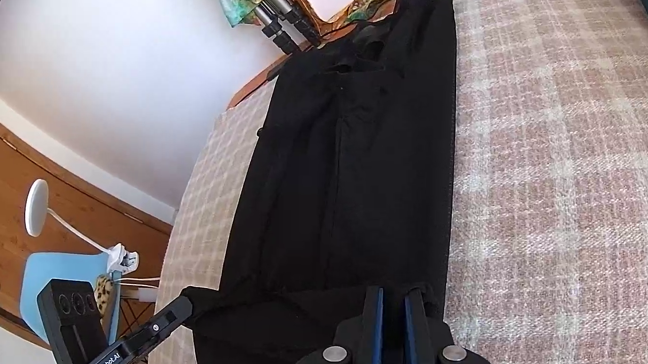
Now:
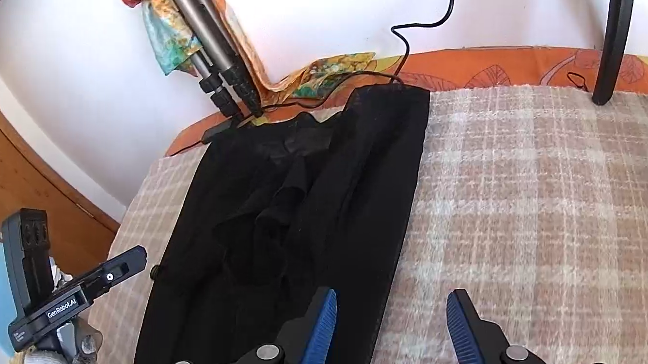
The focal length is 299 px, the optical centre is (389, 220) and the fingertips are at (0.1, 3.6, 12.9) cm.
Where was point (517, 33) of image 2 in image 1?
out of view
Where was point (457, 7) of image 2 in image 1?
out of view
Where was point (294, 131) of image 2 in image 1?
[357, 33]
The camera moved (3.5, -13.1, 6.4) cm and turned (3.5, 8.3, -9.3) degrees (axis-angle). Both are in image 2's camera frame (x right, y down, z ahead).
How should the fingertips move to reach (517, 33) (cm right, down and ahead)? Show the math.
Same point in image 1: out of view, so can't triangulate
Depth by eye ≈ 22.2 cm
Right of the camera ≈ 12.0 cm
Down from the camera ≈ -17.6 cm
Offset = (right, down, depth) − fingertips = (12.0, -17.6, 22.2) − (0.1, 3.6, 12.9) = (11.9, -21.2, 9.3) cm
Would closing now pinch that exact spot? no
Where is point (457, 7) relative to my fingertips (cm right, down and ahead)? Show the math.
Same point in image 1: out of view, so can't triangulate
Depth by eye ≈ 21.6 cm
Right of the camera ≈ 6.2 cm
Down from the camera ≈ -19.3 cm
Offset = (right, down, depth) − fingertips = (6.2, -19.3, 21.6) − (0.1, 3.6, 12.9) = (6.1, -22.9, 8.7) cm
Would closing now pinch that exact spot? no
